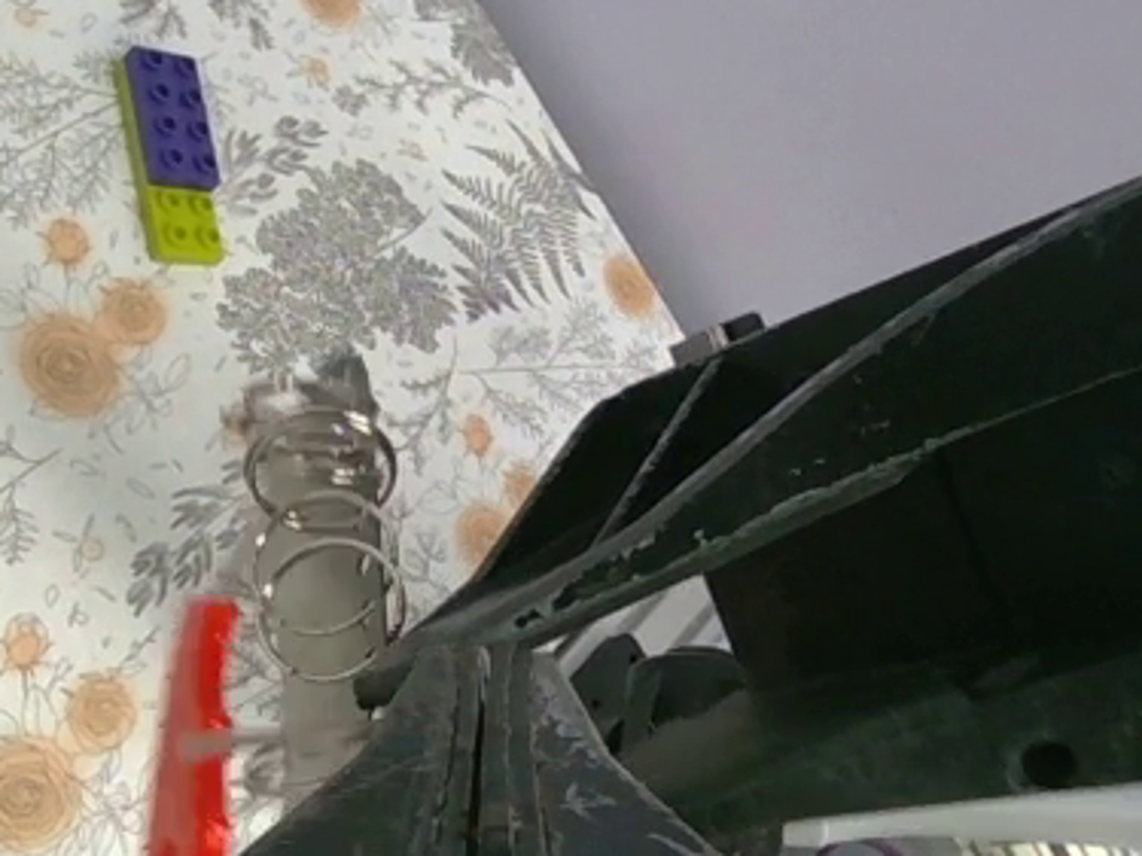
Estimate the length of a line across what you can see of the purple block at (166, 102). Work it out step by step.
Actual span ≈ 6.3 cm
Endpoints: (157, 53), (184, 188)
Span in the image = √((184 − 157)² + (188 − 53)²) = 138 px
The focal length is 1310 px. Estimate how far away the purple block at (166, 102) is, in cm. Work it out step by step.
Distance from the camera = focal length × actual span / span in the image = 1310 × 6.3 / 138 = 59.8 cm
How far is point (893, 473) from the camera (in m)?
0.169
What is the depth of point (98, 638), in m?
0.505
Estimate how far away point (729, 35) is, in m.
0.726
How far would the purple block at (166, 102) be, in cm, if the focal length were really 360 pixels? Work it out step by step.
Distance from the camera = focal length × actual span / span in the image = 360 × 6.3 / 138 = 16.4 cm
